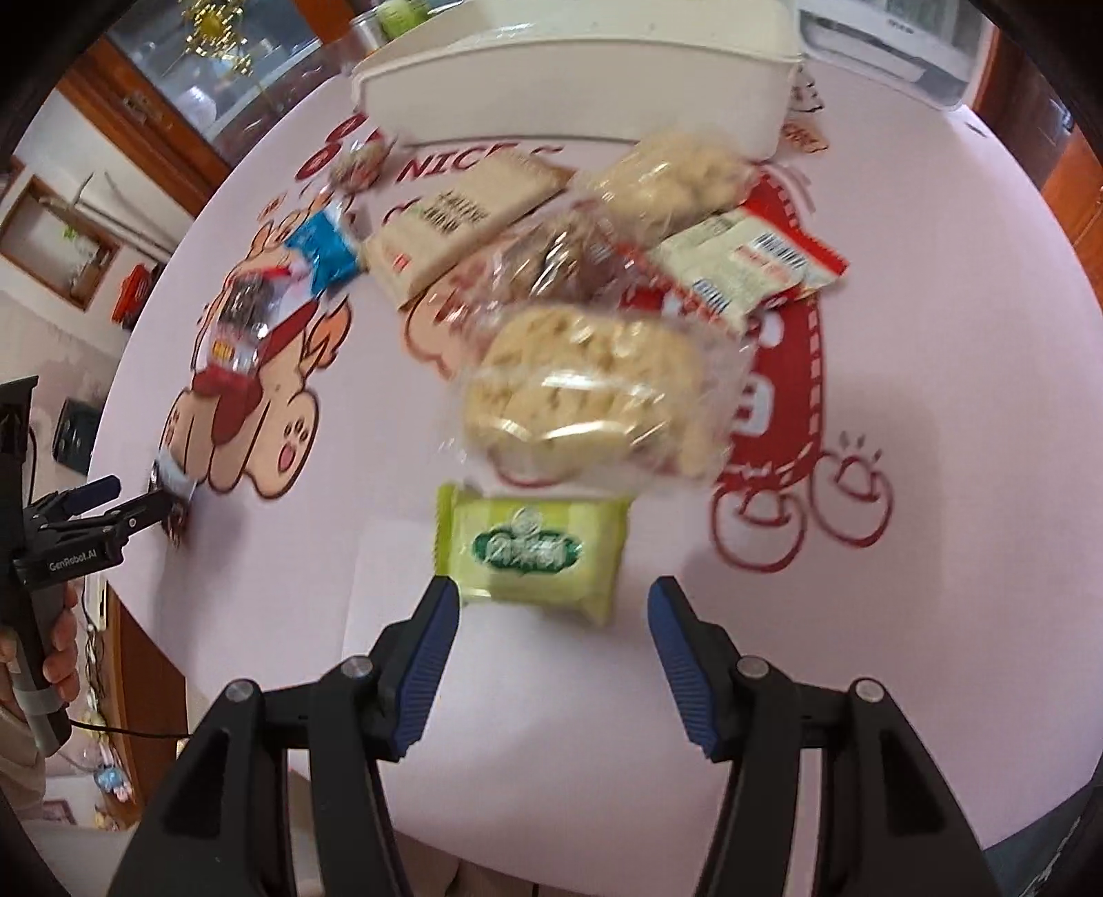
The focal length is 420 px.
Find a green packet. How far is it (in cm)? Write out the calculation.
Position in the image: (535, 544)
Edge pixels: (434, 546), (620, 562)
Apparent size = sqrt((620 - 434)^2 + (562 - 546)^2) = 187 px
Physical size: about 6.8 cm
Distance from the camera = focal length * physical size / apparent size = 420 * 6.8 / 187 = 15.3 cm
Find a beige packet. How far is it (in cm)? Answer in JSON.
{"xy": [459, 218], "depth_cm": 19.3}
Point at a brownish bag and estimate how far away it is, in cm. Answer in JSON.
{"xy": [551, 265], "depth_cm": 15.6}
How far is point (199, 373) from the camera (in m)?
0.239
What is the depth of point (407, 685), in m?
0.073
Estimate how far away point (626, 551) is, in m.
0.151
